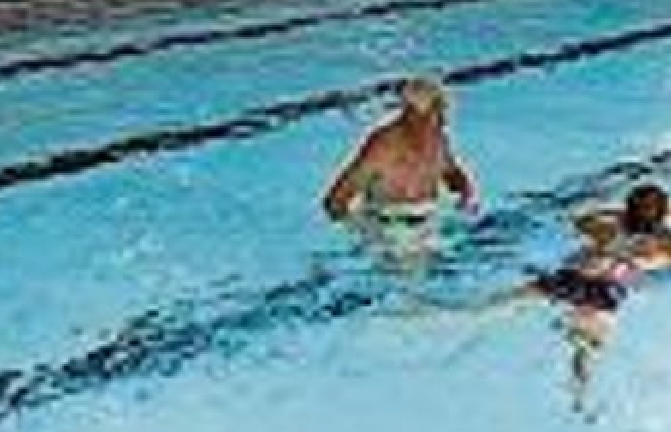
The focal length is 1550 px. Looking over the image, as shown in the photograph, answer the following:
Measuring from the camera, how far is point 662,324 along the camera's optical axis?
4.82 metres

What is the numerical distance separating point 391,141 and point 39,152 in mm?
1920

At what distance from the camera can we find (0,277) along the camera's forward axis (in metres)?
5.06

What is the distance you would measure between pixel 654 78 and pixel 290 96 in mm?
1931

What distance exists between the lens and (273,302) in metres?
4.88

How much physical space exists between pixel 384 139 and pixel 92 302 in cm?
107

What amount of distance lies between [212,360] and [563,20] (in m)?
5.24

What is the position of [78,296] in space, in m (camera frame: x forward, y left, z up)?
(4.94, 0.82, -0.26)

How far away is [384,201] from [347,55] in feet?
9.82

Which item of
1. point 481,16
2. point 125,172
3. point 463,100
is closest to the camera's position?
point 125,172

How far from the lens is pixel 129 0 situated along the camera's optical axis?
30.2 feet

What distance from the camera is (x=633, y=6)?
378 inches

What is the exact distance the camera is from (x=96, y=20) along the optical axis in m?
8.64

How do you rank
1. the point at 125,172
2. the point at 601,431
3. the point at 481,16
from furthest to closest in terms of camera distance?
the point at 481,16, the point at 125,172, the point at 601,431

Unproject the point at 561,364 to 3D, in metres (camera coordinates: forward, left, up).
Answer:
(4.51, -0.66, -0.43)

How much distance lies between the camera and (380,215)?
5.29 m

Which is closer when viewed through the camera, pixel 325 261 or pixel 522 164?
pixel 325 261

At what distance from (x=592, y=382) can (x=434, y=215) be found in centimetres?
117

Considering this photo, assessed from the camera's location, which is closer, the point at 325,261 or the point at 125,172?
the point at 325,261

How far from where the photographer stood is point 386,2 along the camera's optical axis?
30.9ft

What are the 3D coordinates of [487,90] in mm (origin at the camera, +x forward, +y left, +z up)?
(7564, -734, 606)

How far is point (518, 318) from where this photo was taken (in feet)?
15.8

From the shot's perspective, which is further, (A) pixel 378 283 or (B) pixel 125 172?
(B) pixel 125 172
